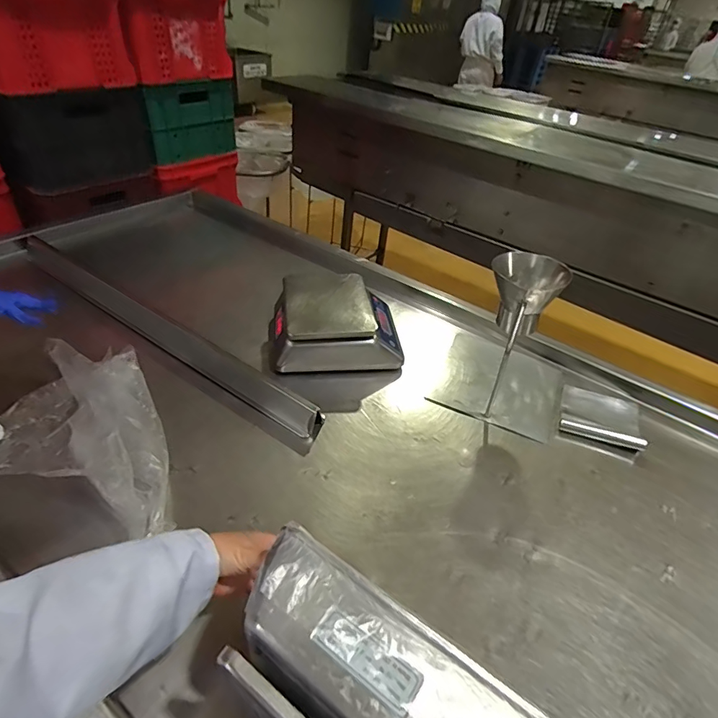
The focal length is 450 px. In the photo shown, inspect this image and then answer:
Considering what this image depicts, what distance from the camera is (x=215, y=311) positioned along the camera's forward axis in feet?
4.149

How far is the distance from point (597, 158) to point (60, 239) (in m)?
1.605

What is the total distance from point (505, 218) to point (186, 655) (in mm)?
1540

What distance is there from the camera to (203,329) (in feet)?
3.965

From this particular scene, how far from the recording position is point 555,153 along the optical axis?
1.422 m

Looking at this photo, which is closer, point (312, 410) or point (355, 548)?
point (355, 548)

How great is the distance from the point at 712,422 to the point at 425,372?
23.26 inches

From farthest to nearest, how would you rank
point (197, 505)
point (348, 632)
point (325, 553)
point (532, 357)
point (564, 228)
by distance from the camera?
point (564, 228) → point (532, 357) → point (197, 505) → point (325, 553) → point (348, 632)

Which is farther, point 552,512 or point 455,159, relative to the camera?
point 455,159

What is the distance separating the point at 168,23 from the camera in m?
1.386

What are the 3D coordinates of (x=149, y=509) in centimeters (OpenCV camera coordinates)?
(-30.3, 21.7, 65.2)

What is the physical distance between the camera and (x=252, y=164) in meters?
2.217

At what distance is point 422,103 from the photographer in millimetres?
1761

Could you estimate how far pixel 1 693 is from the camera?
29.2cm

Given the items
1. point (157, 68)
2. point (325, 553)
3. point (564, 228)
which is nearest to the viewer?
point (325, 553)

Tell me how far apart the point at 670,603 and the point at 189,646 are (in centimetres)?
67.0

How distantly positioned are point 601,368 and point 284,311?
731 millimetres

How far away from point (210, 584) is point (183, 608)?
35 mm

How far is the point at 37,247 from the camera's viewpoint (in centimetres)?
122.5

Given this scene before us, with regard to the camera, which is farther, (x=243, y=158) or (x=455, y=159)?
(x=243, y=158)

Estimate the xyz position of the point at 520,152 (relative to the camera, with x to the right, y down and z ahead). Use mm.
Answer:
(506, -645, 1408)

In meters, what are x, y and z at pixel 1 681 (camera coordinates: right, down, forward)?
(-0.232, 0.209, 0.292)

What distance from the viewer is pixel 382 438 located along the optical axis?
0.852 m
